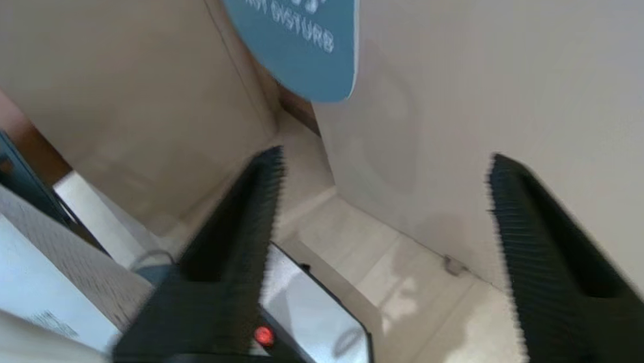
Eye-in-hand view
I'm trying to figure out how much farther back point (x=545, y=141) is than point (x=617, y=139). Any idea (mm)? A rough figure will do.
approximately 64 mm

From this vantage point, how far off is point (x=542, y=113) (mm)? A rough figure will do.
approximately 404 mm

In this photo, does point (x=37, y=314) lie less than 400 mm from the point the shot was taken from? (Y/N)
Y

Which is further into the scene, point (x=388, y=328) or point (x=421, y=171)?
point (x=388, y=328)

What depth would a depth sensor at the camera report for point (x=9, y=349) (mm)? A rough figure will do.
approximately 234 mm

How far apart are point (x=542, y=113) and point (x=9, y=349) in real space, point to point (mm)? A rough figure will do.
approximately 454 mm

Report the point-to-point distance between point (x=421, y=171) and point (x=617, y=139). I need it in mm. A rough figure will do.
approximately 316 mm

